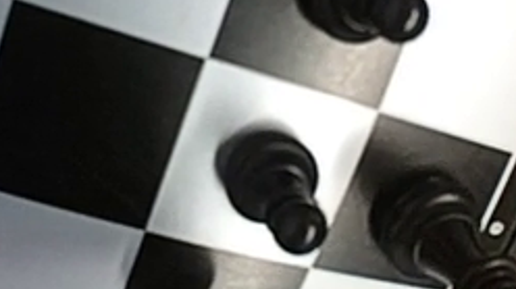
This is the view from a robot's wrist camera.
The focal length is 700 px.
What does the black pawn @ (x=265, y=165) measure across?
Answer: 1.4 cm
